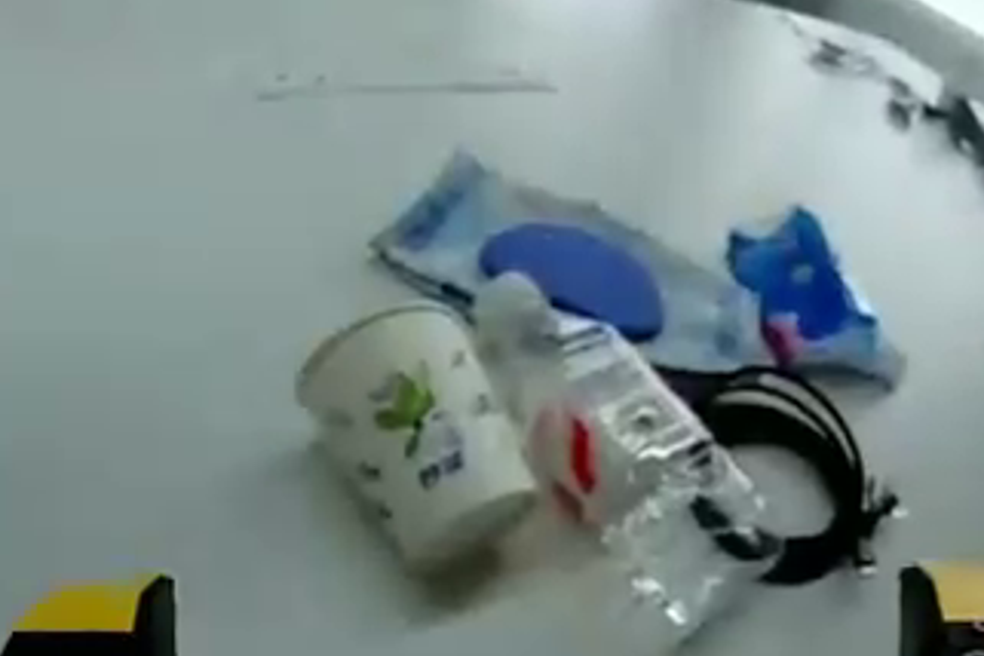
> Starting at the white paper cup in the picture, which direction, right or left, leads horizontally to the small blue packet located at 816,323?
right
> Name the side of the white paper cup where the small blue packet located at 816,323 isn't, right or left.
left
> To get the white paper cup sharp after focusing on the small blue packet located at 816,323, would the focus have to move closer in?
yes
